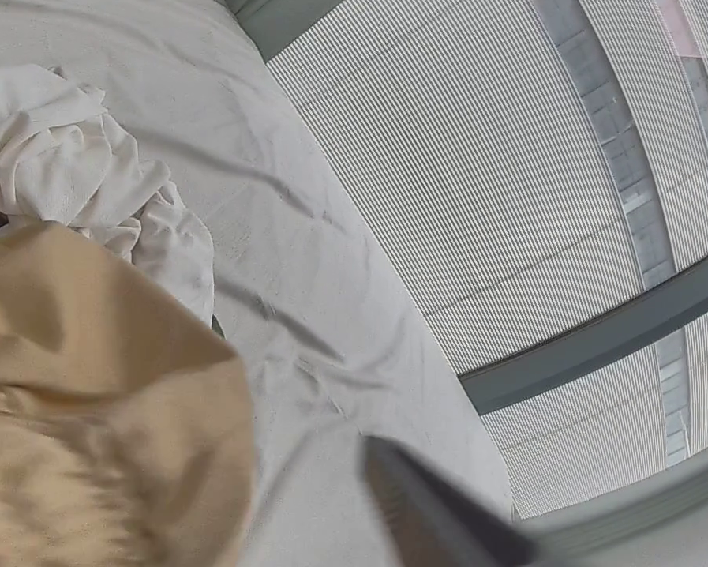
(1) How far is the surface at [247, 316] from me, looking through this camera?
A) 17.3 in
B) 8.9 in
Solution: A
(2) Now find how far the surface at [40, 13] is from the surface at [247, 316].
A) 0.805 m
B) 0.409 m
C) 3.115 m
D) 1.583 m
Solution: B
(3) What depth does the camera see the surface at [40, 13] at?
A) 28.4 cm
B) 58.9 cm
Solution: A
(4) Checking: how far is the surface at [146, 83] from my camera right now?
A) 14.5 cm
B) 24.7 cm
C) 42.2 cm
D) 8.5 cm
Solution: C
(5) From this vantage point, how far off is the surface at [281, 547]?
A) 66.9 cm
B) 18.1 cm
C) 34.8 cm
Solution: C
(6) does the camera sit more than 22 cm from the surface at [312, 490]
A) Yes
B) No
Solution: A
